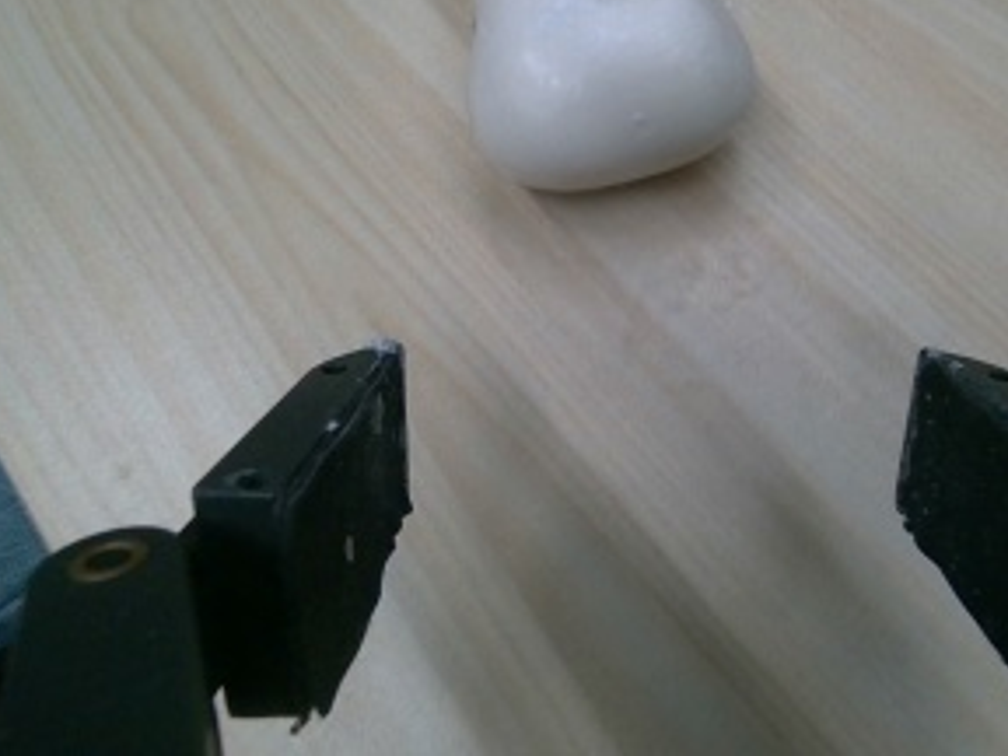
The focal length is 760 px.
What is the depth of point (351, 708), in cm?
12.2
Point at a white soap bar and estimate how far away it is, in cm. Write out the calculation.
Position in the image: (614, 75)
Edge pixels: (474, 58), (734, 26)
Size in pixels = √((734 − 474)² + (58 − 26)²) = 262 px
Physical size ≈ 4.6 cm
Depth = focal length × physical size ÷ size in pixels = 760 × 4.6 ÷ 262 = 13.3 cm
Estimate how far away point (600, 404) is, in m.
0.137
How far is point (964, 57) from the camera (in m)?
0.157
